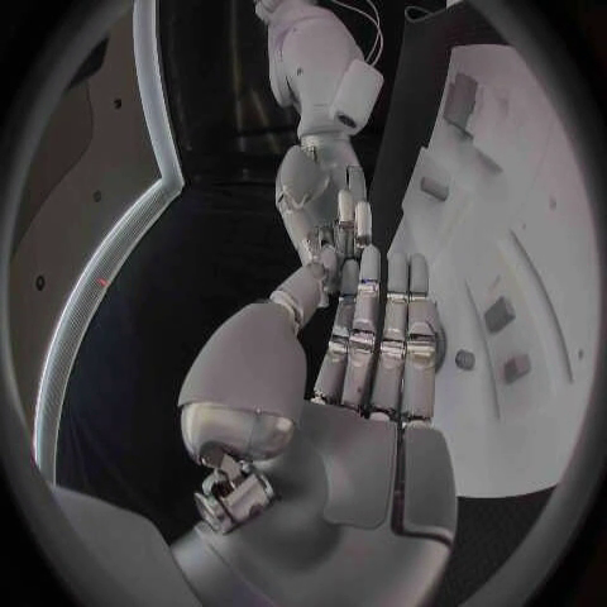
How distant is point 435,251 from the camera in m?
0.19

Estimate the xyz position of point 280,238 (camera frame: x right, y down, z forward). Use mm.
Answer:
(-166, -342, 1078)

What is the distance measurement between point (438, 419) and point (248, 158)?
1.64m

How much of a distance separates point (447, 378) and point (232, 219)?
1.36m

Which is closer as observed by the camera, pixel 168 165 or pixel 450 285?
pixel 450 285

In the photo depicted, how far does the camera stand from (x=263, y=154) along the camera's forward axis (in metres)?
1.16

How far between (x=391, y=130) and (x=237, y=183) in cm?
140.3

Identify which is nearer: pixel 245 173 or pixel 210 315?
pixel 210 315

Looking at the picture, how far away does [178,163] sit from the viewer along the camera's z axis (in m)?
1.13

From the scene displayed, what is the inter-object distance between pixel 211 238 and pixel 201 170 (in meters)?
0.79

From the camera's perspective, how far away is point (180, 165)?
114.6cm

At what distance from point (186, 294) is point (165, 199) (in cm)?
108.4

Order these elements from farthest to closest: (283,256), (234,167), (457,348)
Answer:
1. (234,167)
2. (283,256)
3. (457,348)

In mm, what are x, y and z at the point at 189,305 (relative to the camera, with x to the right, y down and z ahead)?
(-659, 9, 830)

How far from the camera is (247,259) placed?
98.8 centimetres

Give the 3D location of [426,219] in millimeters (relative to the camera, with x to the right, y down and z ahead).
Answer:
(186, -103, 210)

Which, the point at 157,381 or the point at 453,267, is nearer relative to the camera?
the point at 453,267

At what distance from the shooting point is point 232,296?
0.88 metres

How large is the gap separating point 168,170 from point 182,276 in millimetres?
1002

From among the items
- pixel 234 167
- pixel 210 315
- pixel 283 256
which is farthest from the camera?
pixel 234 167

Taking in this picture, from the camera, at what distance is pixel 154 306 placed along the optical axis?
0.80m

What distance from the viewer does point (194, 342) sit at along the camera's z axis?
2.404 feet

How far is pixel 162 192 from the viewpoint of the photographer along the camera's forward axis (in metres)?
1.15
